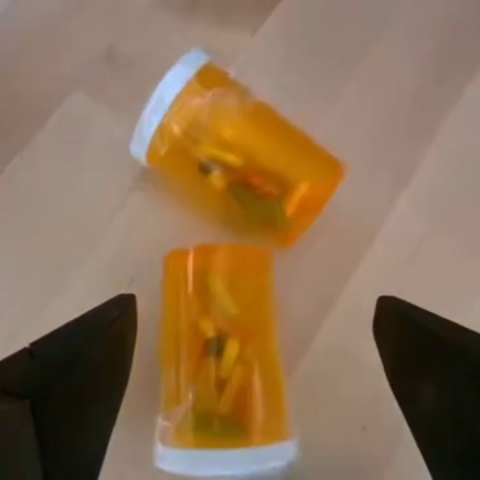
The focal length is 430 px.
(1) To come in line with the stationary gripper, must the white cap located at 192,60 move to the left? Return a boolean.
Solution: False
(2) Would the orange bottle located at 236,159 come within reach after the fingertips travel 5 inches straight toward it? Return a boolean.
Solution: True
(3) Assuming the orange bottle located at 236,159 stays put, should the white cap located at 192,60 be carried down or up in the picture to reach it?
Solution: Down
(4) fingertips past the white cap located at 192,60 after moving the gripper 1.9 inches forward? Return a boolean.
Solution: False
